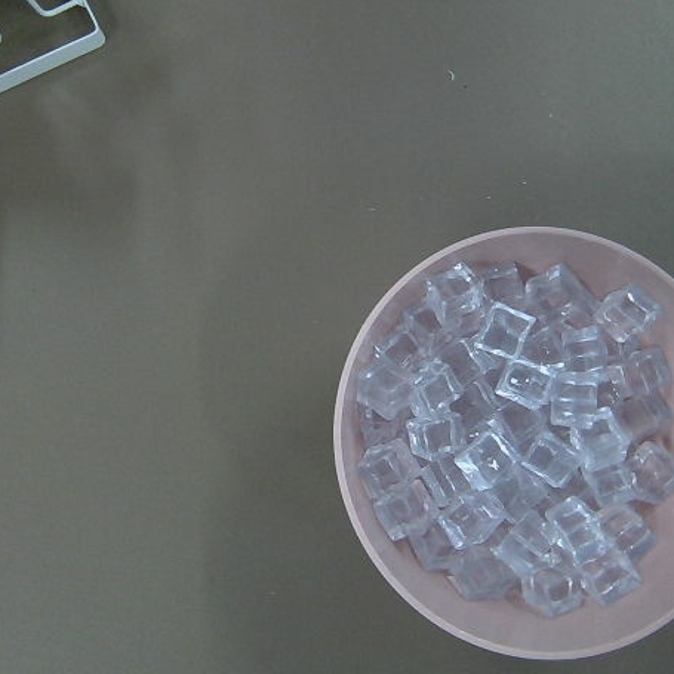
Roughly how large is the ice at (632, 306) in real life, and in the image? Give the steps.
True span ≈ 2.7 cm
Endpoints: (608, 331), (647, 292)
Apparent span = √((647 − 608)² + (331 − 292)²) = 55 px
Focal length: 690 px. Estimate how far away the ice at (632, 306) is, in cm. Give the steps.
Depth = focal length × true span / apparent span = 690 × 2.7 / 55 = 33.9 cm
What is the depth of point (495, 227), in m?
0.436
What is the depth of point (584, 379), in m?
0.359
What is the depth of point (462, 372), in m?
0.361
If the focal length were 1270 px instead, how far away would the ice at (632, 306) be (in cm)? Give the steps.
Depth = focal length × true span / apparent span = 1270 × 2.7 / 55 = 62.3 cm
